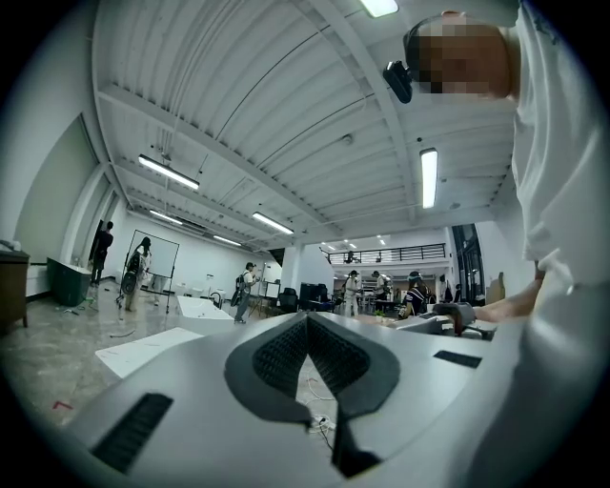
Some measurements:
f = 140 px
Prompt: Can you tell how far the surface at column 190, row 141 is from the camera?
Response: I'd estimate 1.39 m.

Prompt: How far does the camera sit from the surface at column 302, row 219?
Response: It's roughly 3.90 m from the lens.

Prompt: Which of these two is further from the camera: the surface at column 218, row 326, the surface at column 255, row 223?
Response: The surface at column 255, row 223, it's more distant.

Prompt: In the actual world, the surface at column 190, row 141 is how far from the surface at column 200, row 219?
Response: It comes to 3.79 m.

Prompt: Depth reading at the surface at column 200, row 219?
Response: Roughly 4.45 m from the viewpoint.

